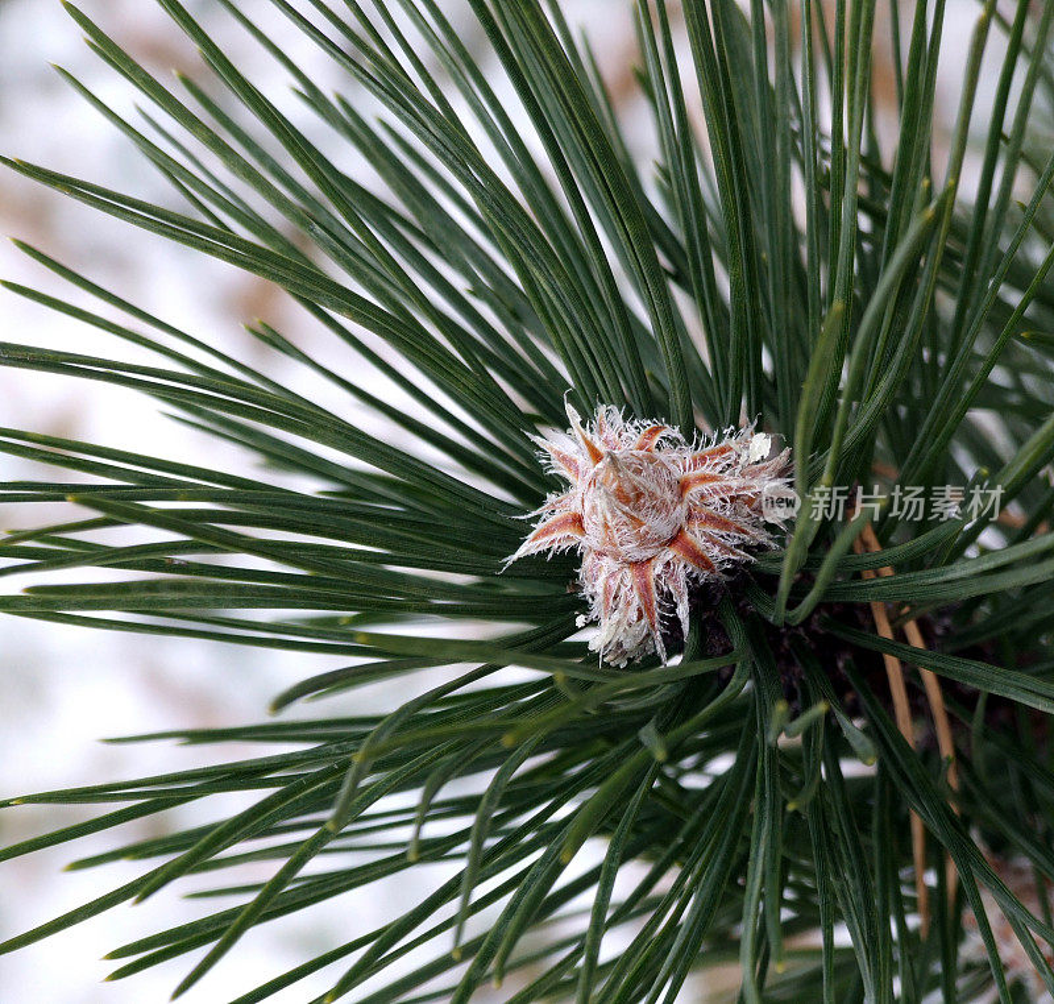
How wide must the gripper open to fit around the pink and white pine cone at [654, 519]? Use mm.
27 mm
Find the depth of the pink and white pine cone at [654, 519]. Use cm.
14.3 cm
